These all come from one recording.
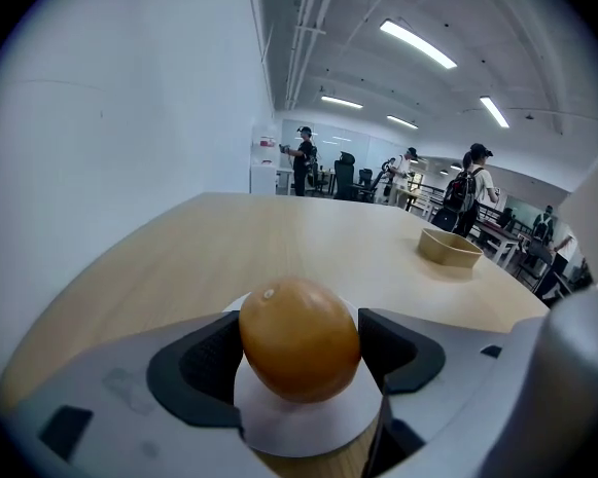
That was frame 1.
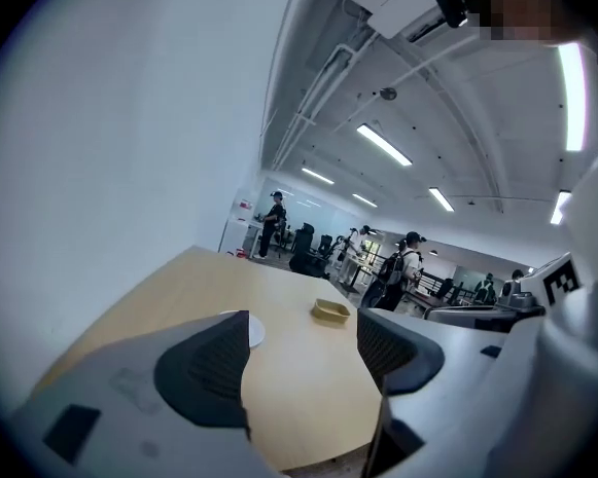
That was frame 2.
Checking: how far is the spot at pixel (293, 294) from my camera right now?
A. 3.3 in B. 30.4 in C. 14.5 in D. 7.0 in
B.
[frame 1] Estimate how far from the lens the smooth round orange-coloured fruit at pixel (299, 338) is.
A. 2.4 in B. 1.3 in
A.
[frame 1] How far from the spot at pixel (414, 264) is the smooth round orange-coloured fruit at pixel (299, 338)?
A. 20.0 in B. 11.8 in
B.
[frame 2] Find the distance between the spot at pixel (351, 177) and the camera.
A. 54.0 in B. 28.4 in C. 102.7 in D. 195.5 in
D.
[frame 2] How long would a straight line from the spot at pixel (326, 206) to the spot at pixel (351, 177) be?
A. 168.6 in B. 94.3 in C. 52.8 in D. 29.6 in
C.
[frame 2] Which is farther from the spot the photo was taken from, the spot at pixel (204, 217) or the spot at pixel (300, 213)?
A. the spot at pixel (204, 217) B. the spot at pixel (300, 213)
B.
